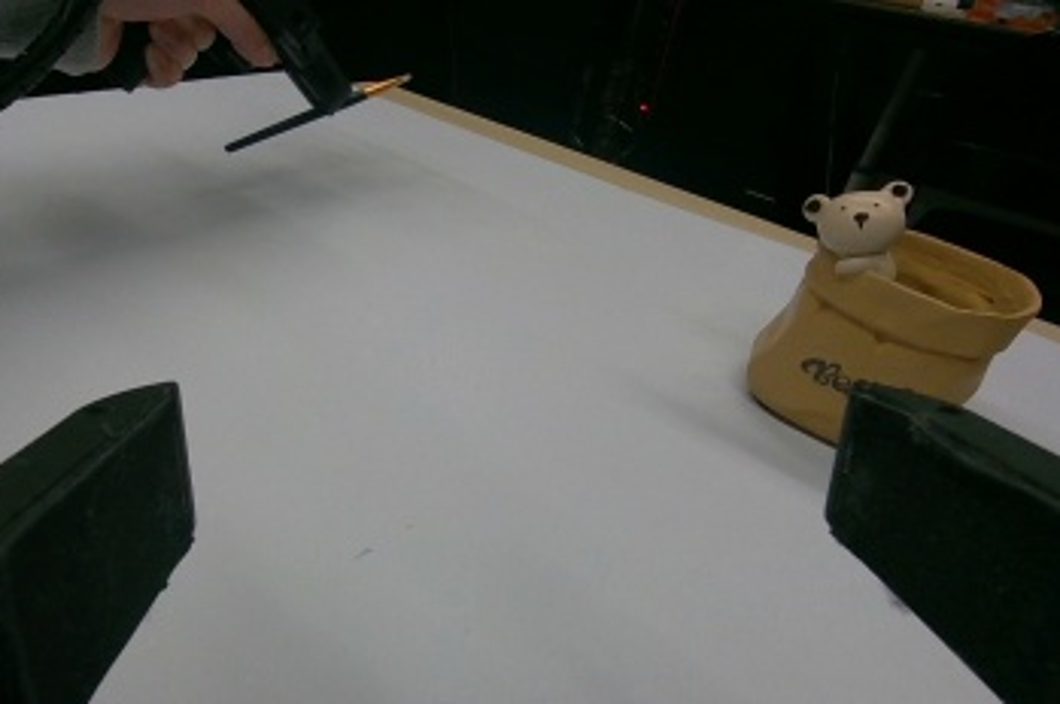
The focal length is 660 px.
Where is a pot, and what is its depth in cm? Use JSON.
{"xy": [891, 329], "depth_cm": 24.7}
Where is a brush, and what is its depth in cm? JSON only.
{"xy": [277, 128], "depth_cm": 45.1}
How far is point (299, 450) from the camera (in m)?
0.252
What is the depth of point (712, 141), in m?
2.022
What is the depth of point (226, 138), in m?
0.515
